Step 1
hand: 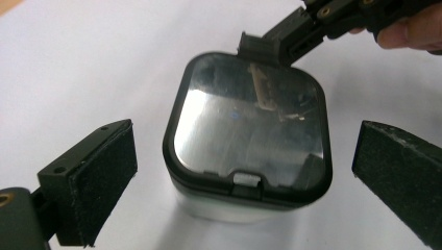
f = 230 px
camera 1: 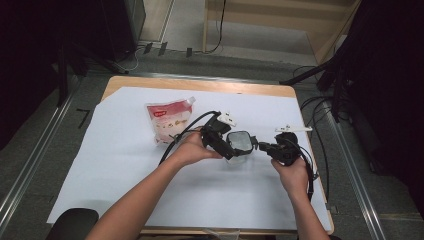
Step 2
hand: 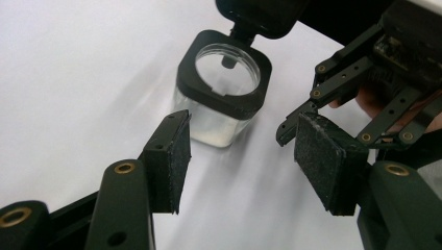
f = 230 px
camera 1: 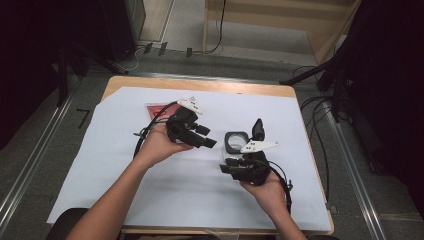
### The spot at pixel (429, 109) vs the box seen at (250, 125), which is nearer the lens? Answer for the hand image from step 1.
The nearer one is the box seen at (250, 125).

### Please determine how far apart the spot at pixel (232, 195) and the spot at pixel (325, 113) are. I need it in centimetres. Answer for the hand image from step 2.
They're about 18.7 centimeters apart.

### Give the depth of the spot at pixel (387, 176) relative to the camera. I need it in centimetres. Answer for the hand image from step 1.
Roughly 7.8 centimeters.

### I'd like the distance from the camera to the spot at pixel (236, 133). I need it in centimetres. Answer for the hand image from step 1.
Around 10.5 centimeters.

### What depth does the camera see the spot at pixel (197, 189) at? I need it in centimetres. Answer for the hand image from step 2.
The camera is 21.8 centimeters from the spot at pixel (197, 189).

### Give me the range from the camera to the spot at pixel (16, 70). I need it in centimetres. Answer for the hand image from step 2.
About 22.0 centimeters.

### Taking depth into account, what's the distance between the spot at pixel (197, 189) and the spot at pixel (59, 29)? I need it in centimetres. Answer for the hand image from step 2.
roughly 23.7 centimeters

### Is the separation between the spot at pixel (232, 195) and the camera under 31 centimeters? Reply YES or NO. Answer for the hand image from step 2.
YES

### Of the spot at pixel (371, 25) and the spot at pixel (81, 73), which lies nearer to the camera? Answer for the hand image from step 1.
The spot at pixel (371, 25), by the look of it.

